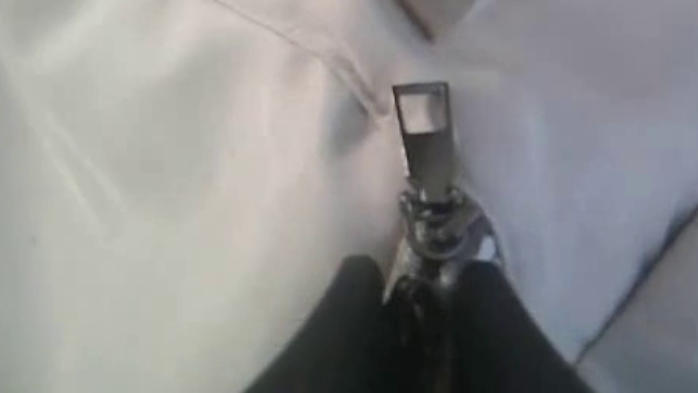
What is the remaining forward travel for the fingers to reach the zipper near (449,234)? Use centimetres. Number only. 0.5
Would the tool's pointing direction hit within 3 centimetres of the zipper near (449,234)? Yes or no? yes
